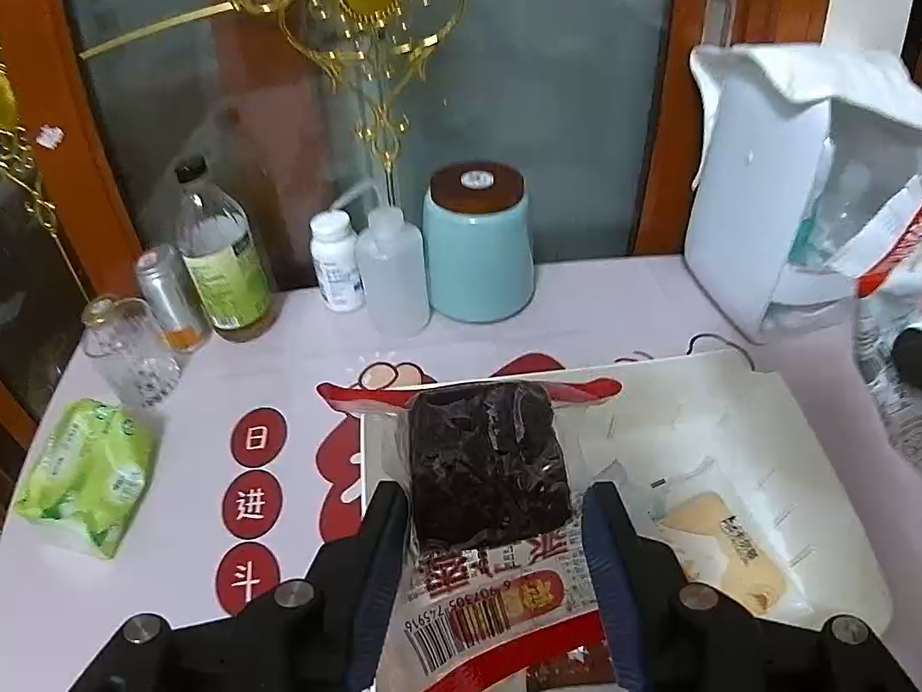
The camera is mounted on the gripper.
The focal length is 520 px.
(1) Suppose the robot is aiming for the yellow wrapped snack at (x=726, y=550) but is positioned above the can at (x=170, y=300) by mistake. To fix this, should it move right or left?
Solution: right
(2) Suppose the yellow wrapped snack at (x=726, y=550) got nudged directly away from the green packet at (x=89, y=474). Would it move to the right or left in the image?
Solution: right
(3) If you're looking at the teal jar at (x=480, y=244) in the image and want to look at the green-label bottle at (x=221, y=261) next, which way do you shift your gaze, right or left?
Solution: left
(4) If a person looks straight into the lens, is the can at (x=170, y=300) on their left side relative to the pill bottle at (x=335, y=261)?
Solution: no
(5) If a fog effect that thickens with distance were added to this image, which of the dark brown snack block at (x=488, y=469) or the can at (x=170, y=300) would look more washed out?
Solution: the can
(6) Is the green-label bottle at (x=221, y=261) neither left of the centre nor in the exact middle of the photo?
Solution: no
